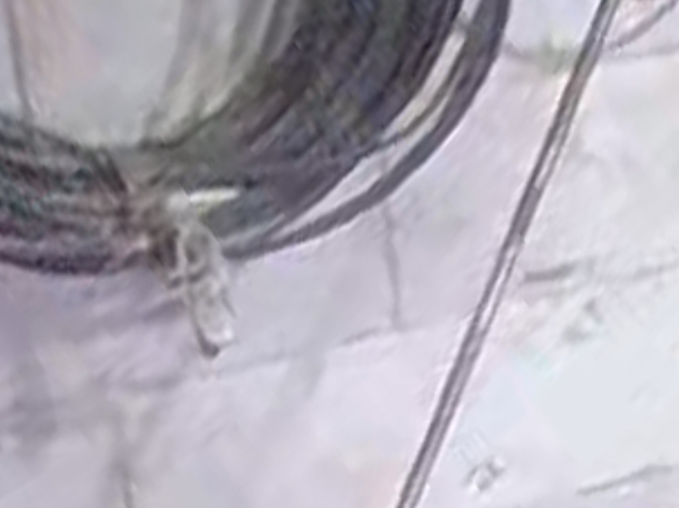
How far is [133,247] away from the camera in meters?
1.180

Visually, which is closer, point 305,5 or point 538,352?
point 305,5

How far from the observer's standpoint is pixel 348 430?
1359 millimetres

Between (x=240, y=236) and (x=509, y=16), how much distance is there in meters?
0.254

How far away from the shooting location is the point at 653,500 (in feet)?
4.950

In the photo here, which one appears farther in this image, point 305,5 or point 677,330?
point 677,330

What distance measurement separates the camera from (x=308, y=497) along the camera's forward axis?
4.526 ft

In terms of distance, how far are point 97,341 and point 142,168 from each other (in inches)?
7.57

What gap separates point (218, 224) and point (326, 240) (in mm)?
90

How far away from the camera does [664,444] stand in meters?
1.493

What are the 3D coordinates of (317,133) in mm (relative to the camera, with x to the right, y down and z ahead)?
(-16, -88, 1198)

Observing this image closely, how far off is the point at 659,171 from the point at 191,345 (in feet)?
1.414

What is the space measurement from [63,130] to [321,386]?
0.990ft

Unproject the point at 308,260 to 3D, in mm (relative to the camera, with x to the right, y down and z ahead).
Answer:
(-24, 5, 1239)

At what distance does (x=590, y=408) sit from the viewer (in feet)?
4.779

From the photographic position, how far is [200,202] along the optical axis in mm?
1171

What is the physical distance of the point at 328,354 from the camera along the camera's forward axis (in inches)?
51.63

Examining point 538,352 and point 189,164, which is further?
point 538,352

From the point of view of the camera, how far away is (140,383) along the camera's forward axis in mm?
1301

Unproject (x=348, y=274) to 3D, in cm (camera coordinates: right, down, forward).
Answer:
(0.7, 1.6, 126.4)

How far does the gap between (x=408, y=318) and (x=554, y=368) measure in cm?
17.5
